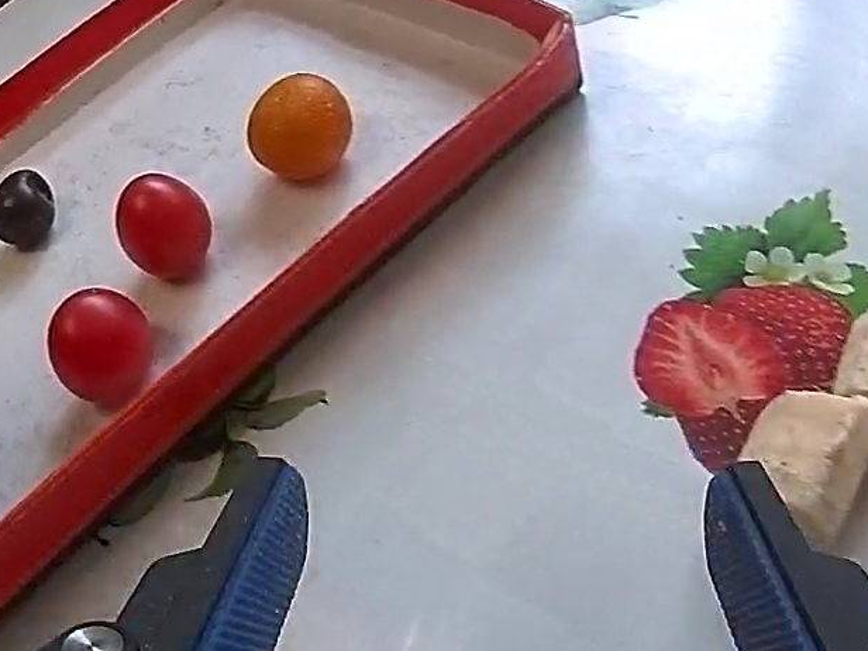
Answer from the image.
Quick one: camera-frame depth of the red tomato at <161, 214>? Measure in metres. about 0.247 m
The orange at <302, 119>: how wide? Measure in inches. about 1.3 in
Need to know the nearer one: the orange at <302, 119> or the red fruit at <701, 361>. the red fruit
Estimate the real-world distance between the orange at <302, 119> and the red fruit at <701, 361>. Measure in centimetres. about 14.2 cm
